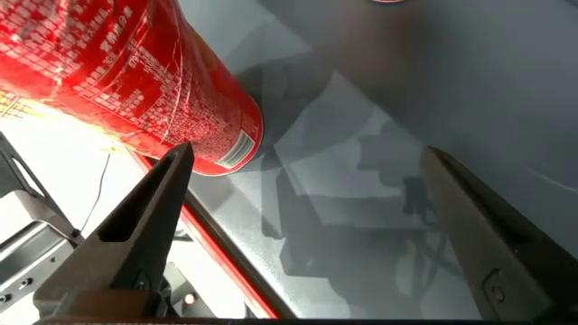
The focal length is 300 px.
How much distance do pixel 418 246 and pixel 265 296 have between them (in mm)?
110

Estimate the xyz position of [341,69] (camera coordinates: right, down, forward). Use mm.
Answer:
(44, -74, 236)

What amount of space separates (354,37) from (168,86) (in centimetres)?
17.7

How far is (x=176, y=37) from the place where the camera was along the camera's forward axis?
0.357ft

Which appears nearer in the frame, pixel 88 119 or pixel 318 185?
pixel 88 119

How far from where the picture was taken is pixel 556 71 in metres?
0.21

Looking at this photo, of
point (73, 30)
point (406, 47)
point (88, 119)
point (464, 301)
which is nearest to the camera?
point (73, 30)

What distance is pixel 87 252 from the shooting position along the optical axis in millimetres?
72

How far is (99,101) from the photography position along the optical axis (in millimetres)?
99

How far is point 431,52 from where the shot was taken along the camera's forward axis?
0.23 m

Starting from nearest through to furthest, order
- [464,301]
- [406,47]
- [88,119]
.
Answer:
1. [88,119]
2. [464,301]
3. [406,47]

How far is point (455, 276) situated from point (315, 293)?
94mm

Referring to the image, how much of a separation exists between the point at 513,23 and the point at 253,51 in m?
0.20

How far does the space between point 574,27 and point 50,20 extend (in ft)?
1.03

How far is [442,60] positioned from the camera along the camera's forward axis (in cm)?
22.8

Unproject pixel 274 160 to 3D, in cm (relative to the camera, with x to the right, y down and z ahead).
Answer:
(-1.0, -0.1, 22.4)

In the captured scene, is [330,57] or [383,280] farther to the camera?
[330,57]

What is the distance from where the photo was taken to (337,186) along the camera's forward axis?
0.707 feet

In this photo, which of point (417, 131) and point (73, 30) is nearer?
point (73, 30)

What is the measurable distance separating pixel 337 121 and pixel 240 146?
0.08 m

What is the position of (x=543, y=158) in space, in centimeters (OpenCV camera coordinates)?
(18.1, -0.2, 20.7)

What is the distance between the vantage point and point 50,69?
3.22 inches

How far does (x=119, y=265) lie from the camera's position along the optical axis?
0.07m
